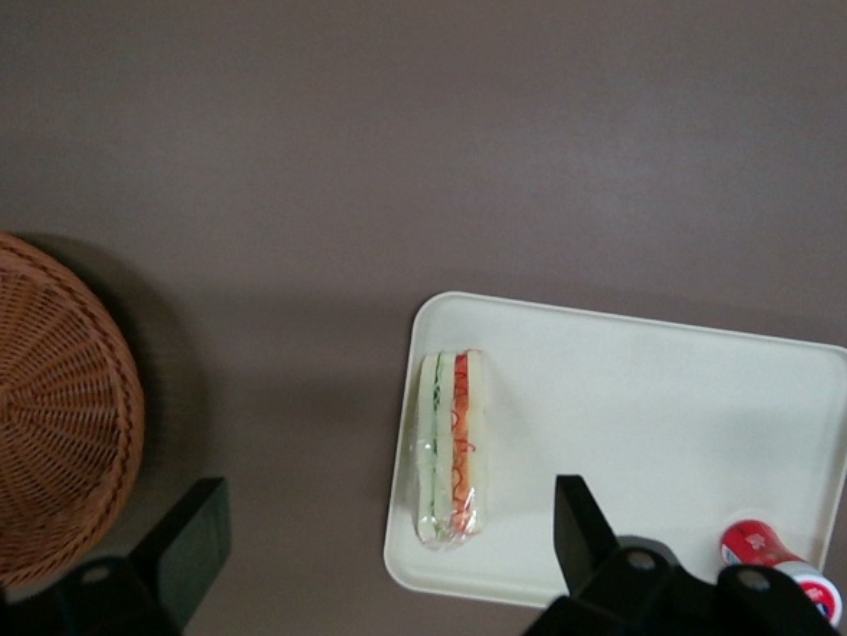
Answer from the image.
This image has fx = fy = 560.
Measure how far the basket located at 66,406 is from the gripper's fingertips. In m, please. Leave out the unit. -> 0.442
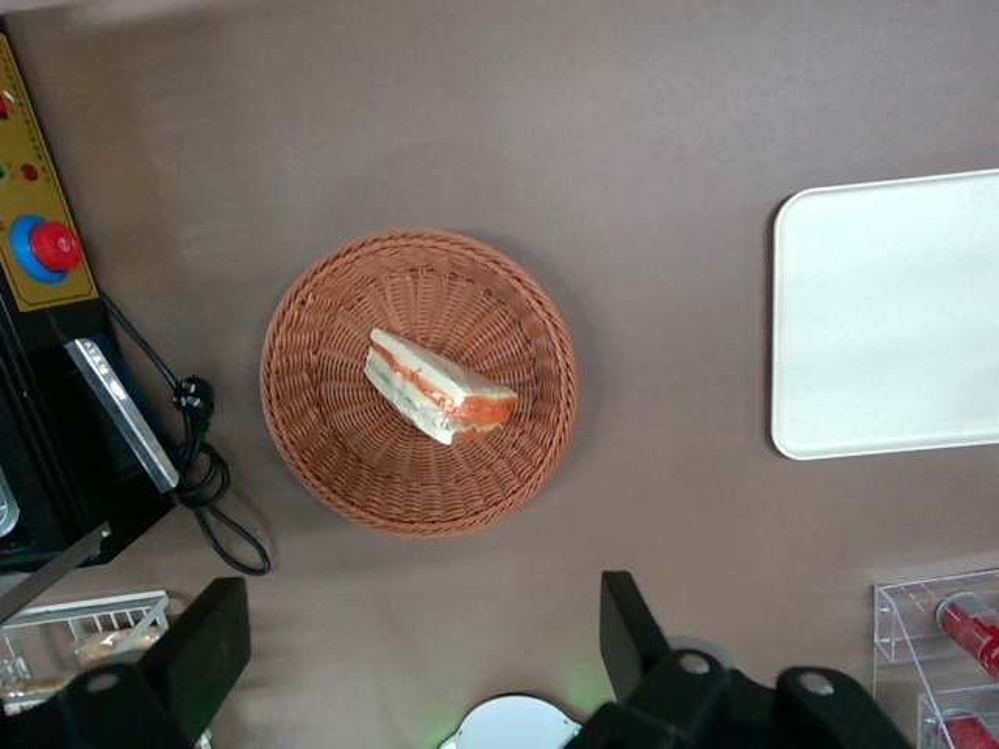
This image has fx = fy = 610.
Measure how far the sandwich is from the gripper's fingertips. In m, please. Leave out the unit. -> 0.339
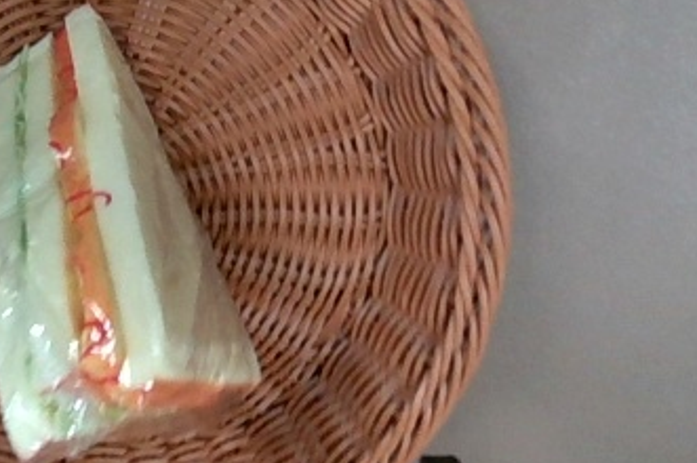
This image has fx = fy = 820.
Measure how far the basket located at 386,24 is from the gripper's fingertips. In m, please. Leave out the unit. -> 0.156
